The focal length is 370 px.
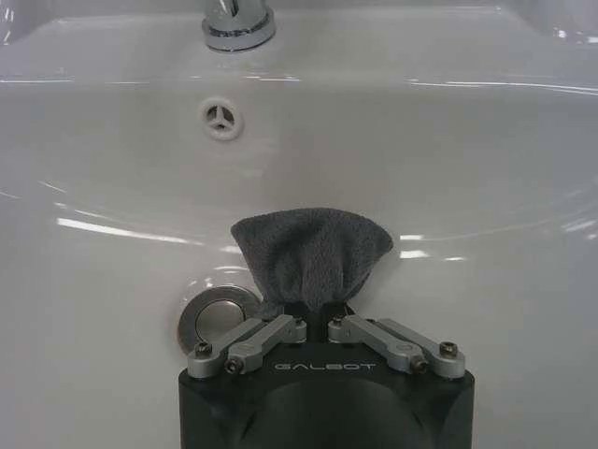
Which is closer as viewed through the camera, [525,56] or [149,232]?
[525,56]

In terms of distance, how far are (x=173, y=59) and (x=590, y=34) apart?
25.4cm

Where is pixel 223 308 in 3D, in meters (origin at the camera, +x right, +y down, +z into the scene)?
(-0.051, 0.059, 0.263)

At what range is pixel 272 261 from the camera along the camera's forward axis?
18.8cm

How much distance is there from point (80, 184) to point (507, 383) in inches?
12.73

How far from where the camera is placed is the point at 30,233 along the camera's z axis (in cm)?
29.8

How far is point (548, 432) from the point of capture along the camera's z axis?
19.6 cm

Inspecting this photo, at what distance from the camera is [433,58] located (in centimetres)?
21.3

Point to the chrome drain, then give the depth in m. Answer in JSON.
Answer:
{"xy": [213, 311], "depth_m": 0.262}

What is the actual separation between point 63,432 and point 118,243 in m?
0.13

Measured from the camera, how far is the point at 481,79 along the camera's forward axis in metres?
0.20

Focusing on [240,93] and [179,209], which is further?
[179,209]

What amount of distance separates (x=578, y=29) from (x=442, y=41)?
78 millimetres

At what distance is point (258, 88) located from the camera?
0.21 meters

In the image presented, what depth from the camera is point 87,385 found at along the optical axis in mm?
241

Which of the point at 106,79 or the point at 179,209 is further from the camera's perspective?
the point at 179,209

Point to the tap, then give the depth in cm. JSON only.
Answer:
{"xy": [238, 22], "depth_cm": 22.6}

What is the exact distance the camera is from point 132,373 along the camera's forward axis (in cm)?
24.3

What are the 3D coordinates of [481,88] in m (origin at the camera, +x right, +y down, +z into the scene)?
(0.103, -0.076, 0.198)
